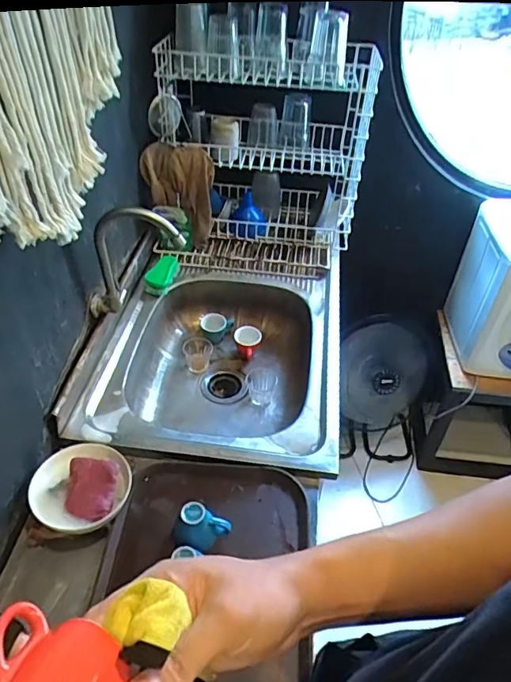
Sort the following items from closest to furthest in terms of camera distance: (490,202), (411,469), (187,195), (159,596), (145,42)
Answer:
1. (159,596)
2. (145,42)
3. (187,195)
4. (490,202)
5. (411,469)

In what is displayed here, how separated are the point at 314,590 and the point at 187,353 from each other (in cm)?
87.6

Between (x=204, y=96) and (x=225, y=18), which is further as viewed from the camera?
(x=204, y=96)

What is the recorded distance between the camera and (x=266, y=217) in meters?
1.40

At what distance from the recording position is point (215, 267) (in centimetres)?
125.8

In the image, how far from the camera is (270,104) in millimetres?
1221

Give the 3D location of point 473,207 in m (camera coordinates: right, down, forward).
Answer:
(0.645, -0.394, 1.491)

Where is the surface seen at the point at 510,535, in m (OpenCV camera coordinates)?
(0.180, 0.137, 0.356)

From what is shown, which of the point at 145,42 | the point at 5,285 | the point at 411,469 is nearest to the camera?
the point at 5,285

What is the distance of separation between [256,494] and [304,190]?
2.873 ft

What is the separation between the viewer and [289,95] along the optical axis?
47.01 inches

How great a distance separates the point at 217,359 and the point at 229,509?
46.4 centimetres

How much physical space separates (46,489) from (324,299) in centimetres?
70.3

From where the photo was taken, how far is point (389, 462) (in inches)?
66.03

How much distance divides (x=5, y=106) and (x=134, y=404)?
644 millimetres

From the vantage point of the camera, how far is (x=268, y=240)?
1298mm

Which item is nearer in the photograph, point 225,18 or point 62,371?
point 62,371

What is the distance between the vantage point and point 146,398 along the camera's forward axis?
1.08 meters

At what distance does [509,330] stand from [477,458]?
1.797ft

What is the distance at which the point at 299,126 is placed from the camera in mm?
1304

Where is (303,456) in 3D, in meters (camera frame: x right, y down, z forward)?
(0.082, 0.198, 0.861)

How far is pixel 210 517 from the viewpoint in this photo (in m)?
0.74
